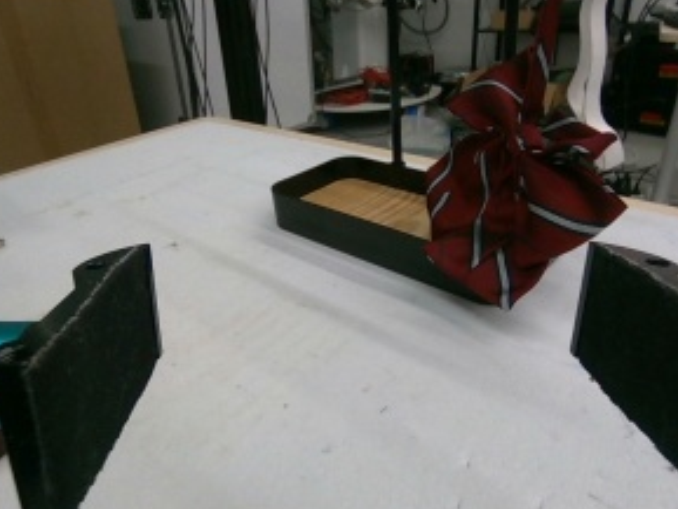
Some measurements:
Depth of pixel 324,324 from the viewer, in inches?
~11.3 in
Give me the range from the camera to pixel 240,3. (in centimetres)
~133.5 cm
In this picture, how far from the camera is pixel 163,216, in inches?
~16.9 in
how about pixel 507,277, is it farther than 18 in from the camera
No
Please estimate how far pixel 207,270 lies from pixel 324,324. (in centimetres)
~10.5 cm
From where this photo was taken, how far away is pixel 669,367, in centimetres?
~8.0 cm
